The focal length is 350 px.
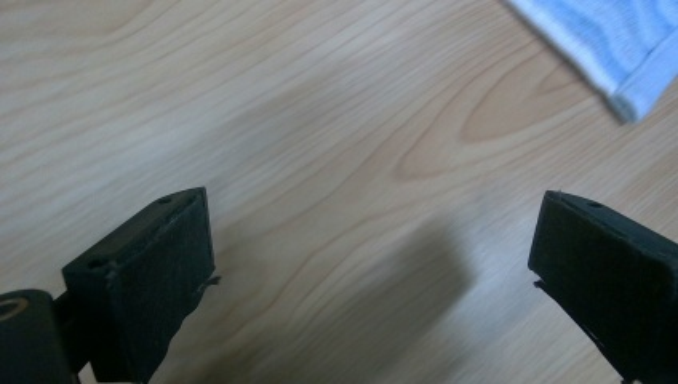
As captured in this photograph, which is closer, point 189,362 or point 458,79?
point 189,362

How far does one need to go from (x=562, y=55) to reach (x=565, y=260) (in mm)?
98

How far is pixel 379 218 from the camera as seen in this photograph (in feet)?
0.380

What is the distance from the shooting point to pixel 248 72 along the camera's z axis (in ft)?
0.397

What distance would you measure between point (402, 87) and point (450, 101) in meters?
0.019

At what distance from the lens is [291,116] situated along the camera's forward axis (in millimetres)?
119

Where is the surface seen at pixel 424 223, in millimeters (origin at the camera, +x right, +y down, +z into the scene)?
(29, 10, 117)

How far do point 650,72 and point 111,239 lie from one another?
0.195 metres

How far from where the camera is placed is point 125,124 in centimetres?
11.2

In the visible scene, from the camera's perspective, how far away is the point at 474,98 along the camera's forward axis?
130mm

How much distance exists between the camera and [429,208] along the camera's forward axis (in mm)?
119

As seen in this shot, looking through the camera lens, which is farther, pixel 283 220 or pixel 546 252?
pixel 283 220

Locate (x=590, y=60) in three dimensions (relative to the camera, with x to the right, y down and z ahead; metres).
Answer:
(0.101, -0.053, 0.138)

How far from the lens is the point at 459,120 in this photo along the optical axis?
0.127m

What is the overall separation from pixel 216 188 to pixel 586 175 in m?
0.131

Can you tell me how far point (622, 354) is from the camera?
0.070 metres

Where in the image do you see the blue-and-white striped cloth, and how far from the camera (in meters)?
(616, 48), 0.139 meters

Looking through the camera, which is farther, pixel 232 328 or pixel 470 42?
pixel 470 42
